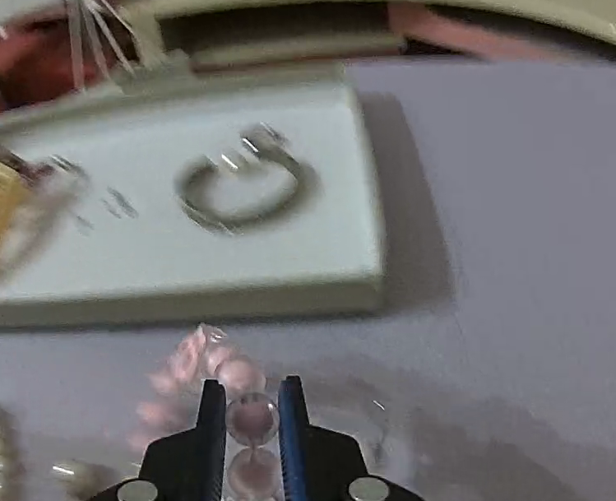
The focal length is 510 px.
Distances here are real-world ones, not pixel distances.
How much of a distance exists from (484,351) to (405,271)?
0.05 meters

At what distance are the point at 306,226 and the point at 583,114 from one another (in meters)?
0.22

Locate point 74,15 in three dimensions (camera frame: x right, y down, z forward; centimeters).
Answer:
(-31.1, -32.9, 59.1)

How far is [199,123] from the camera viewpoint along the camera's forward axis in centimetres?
33.6

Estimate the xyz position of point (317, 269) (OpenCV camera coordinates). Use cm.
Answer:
(0.5, 0.9, 23.3)

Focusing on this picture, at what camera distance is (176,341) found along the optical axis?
0.21 m

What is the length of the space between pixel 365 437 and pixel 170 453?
0.10m

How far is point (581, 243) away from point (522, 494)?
13.3cm

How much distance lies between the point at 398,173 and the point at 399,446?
0.16 metres

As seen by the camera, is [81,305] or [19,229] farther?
[19,229]

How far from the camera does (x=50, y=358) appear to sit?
0.686 ft

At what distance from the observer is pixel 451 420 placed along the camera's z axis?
0.572 feet

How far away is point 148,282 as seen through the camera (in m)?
0.24

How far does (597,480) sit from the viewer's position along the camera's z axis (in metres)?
0.15

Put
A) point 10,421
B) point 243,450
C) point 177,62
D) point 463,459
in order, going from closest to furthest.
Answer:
point 243,450, point 463,459, point 10,421, point 177,62

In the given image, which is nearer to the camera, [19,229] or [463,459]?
[463,459]

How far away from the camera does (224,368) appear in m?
0.14

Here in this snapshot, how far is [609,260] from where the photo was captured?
0.721 ft

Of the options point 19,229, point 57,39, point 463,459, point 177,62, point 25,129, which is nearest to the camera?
point 463,459

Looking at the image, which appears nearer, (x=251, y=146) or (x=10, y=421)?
(x=10, y=421)

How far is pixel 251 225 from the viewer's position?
0.842 feet

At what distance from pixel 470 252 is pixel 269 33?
588 millimetres

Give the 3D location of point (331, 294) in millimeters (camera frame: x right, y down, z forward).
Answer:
(10, 17, 200)
